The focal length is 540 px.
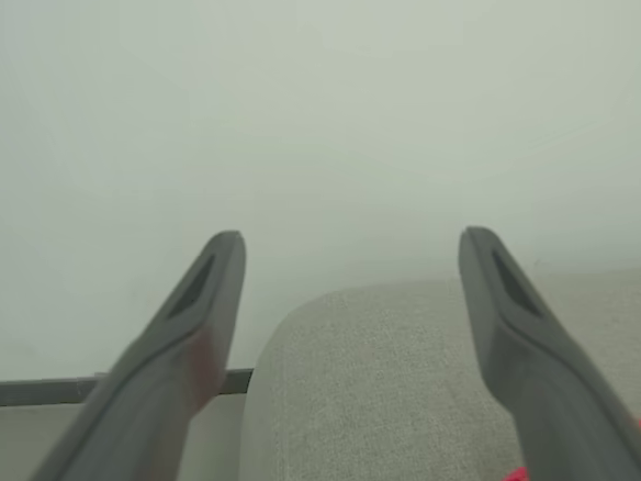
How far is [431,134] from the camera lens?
72.9cm

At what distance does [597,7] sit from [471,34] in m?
0.153

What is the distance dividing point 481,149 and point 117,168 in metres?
0.486

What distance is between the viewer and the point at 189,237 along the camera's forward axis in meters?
0.765

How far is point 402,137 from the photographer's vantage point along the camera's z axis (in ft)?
2.389

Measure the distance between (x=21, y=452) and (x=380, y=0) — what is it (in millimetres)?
807

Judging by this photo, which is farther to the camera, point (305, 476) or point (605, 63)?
point (605, 63)

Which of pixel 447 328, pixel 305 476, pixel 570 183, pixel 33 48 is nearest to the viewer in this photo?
pixel 305 476

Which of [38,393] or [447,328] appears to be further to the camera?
[38,393]

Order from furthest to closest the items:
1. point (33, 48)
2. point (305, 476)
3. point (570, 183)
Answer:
point (570, 183)
point (33, 48)
point (305, 476)

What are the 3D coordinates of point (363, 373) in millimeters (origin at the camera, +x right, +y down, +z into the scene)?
(33, 102, 409)

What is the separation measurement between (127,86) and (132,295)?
0.310 meters

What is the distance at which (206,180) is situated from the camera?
74.0cm

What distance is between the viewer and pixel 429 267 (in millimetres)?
820

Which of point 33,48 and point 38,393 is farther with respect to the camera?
point 38,393

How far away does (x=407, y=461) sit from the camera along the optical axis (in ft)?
1.083

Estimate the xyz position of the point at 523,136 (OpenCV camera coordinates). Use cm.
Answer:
(27.2, -14.0, 73.6)

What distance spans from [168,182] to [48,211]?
17.1 cm

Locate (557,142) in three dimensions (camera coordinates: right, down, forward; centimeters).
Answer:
(32.1, -13.3, 74.1)

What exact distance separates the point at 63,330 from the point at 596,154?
825mm

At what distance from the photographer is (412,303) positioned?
1.604ft

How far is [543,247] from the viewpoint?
82.4 cm

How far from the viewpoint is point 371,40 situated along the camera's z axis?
2.183ft
